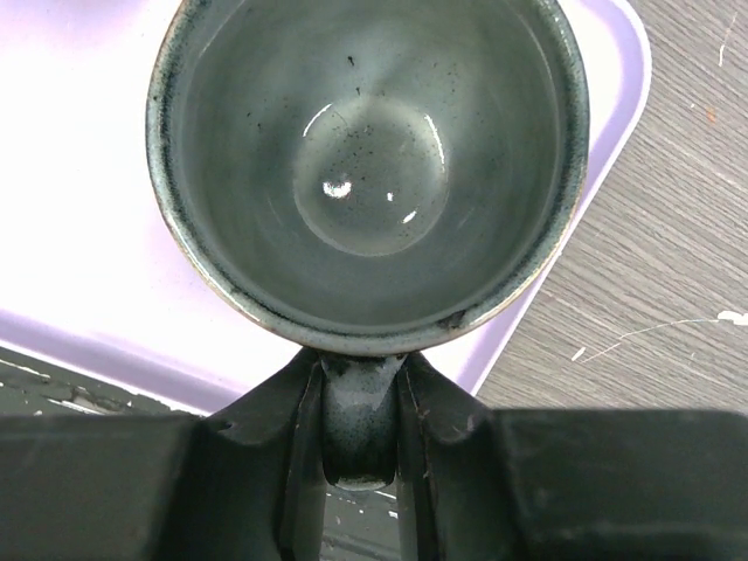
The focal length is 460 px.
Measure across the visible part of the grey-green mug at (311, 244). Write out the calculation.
Physical size ≈ 7.2 cm
Opposite edges: (178, 244), (558, 244)
Size in the image = 558 − 178 = 380 px
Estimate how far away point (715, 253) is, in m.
0.22
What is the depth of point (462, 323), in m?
0.09
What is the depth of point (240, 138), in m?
0.11
